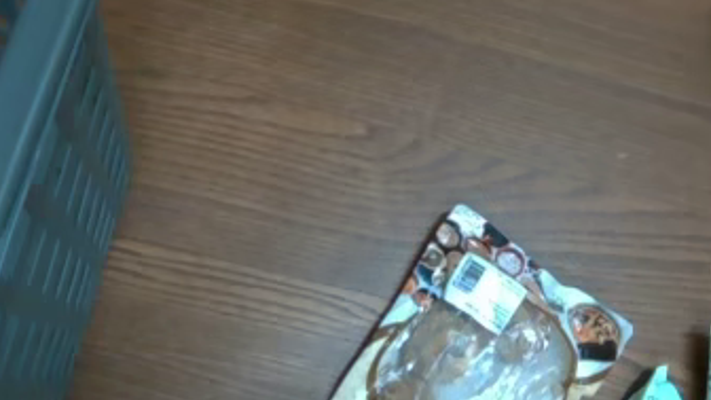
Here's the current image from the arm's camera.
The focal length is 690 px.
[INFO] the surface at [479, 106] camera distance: 52.7 centimetres
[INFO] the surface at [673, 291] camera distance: 50.3 centimetres
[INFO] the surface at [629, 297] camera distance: 49.8 centimetres
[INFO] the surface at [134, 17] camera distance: 51.7 centimetres
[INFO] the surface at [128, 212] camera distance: 47.8 centimetres
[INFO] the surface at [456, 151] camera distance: 51.5 centimetres
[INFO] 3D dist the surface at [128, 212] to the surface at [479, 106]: 26.4 centimetres
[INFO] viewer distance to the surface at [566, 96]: 53.8 centimetres
